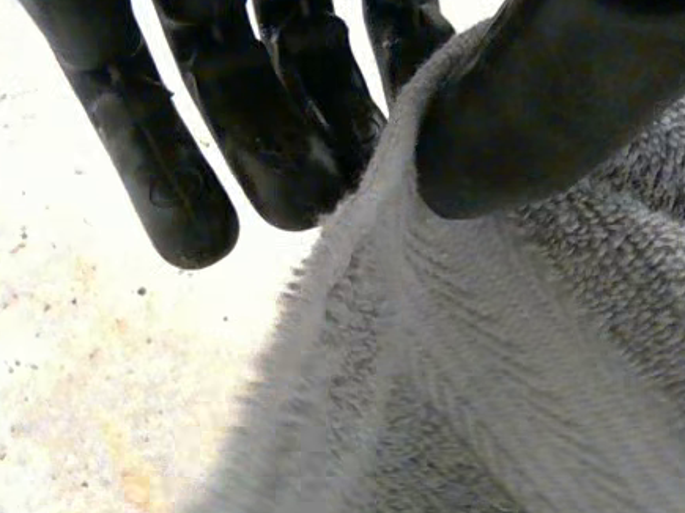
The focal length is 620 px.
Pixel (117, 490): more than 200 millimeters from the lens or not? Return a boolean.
True
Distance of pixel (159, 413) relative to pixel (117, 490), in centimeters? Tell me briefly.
The straight-line distance between pixel (117, 490) and pixel (159, 413) is 6.5 centimeters.
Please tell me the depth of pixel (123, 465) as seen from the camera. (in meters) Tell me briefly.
From the lens, pixel (123, 465) is about 0.500 meters away.
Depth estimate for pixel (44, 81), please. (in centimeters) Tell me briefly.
Pixel (44, 81) sits 73.9 centimeters from the camera.
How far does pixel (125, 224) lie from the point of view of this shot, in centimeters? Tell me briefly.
The distance between the lens and pixel (125, 224) is 61.9 centimeters.
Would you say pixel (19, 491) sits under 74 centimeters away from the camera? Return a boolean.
True
